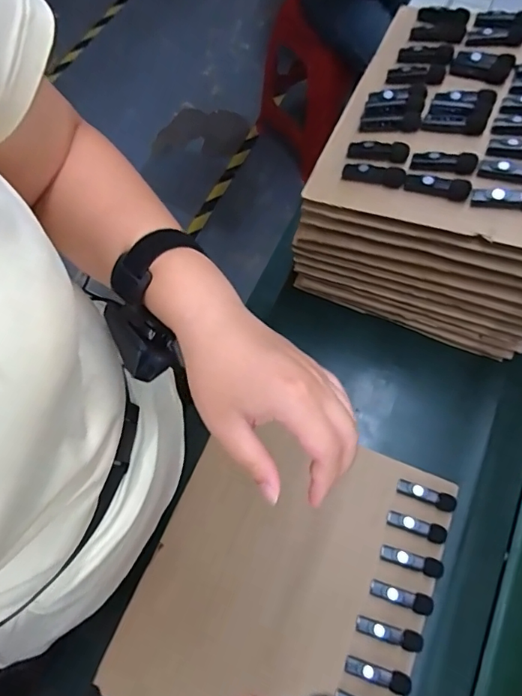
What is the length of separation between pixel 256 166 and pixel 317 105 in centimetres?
35.8

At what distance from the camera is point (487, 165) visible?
0.486 meters

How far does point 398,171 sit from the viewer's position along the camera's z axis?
0.502 metres

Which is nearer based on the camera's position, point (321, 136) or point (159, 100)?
point (321, 136)

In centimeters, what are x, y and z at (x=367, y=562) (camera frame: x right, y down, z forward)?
(11.7, 23.7, 53.7)

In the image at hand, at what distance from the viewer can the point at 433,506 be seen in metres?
0.551

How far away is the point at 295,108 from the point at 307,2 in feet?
1.359

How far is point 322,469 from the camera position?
287 mm

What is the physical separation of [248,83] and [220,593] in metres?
1.835

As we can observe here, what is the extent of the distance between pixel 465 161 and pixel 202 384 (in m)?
0.378

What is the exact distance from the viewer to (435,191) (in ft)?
1.612

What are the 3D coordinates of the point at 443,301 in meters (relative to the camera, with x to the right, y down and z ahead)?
(0.216, -0.055, 0.575)

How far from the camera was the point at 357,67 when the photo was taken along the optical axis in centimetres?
120.1

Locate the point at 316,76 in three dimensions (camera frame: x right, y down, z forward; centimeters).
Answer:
(15.5, -75.3, 134.7)

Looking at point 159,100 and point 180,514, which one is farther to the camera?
point 159,100

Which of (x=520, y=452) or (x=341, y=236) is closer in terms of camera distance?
(x=341, y=236)

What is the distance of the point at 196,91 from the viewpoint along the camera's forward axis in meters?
1.898

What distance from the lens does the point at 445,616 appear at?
1.855 ft

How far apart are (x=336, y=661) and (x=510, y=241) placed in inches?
17.74

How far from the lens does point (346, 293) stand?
2.135ft

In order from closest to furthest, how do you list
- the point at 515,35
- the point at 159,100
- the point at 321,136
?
1. the point at 515,35
2. the point at 321,136
3. the point at 159,100

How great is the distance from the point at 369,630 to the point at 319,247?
42.3cm

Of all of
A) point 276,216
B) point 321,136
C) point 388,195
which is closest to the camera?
point 388,195
